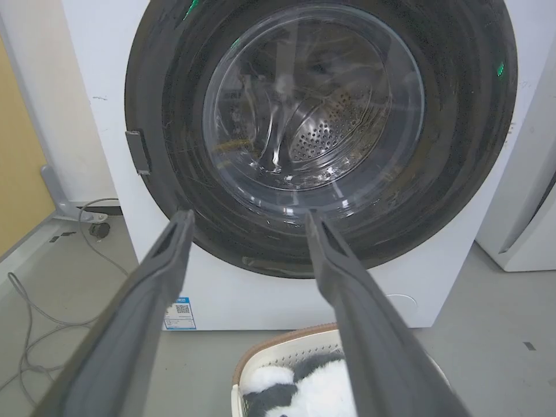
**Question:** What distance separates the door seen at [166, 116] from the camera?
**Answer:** 35.4 cm

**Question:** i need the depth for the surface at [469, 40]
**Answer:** 31.9 cm

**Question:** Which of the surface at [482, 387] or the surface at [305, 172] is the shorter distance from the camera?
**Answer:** the surface at [305, 172]

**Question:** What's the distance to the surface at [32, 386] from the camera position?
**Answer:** 53.4 cm

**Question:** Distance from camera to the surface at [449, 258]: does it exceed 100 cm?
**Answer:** no

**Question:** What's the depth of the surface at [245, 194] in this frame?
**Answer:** 46.5 cm

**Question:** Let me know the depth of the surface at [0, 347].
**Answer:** 60.1 cm

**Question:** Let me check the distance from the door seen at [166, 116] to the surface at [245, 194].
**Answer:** 17.2 cm

